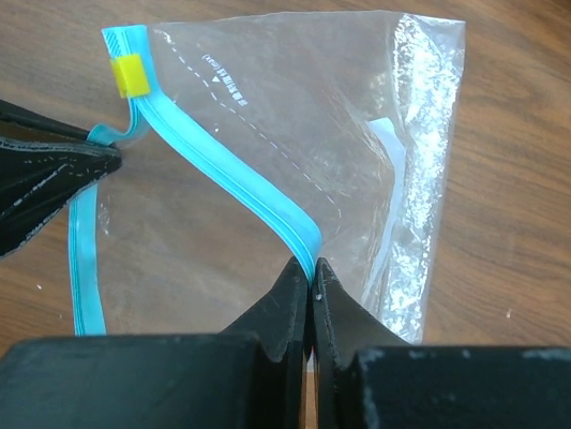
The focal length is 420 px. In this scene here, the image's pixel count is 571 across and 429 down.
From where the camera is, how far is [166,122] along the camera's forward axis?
0.461 feet

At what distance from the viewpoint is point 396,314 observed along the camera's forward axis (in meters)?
0.327

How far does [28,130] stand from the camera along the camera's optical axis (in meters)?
0.189

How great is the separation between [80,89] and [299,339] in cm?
29.1

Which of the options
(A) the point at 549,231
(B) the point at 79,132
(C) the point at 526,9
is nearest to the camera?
(B) the point at 79,132

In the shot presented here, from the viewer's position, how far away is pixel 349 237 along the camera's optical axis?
1.039 feet

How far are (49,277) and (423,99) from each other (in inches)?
12.16

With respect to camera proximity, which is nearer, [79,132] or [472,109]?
[79,132]

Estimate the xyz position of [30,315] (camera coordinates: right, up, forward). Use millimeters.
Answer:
(-193, -77, 330)

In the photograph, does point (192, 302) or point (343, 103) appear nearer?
point (343, 103)

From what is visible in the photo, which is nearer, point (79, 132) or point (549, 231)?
point (79, 132)

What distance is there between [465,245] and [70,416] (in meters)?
0.334

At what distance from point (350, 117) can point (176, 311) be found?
198 mm

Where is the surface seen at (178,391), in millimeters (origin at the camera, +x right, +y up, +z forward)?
(-8, -13, 31)

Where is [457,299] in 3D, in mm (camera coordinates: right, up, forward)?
(140, -69, 332)

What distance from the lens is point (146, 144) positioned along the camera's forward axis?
0.312m

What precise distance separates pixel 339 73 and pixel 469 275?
188 mm

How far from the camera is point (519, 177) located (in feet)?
1.042

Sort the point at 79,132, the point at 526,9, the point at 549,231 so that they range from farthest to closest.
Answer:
1. the point at 549,231
2. the point at 526,9
3. the point at 79,132

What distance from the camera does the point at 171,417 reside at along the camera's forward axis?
0.030 m

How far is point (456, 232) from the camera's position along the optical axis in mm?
324

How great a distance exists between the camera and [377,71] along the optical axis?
0.302 metres

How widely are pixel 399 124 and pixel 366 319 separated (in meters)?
0.244
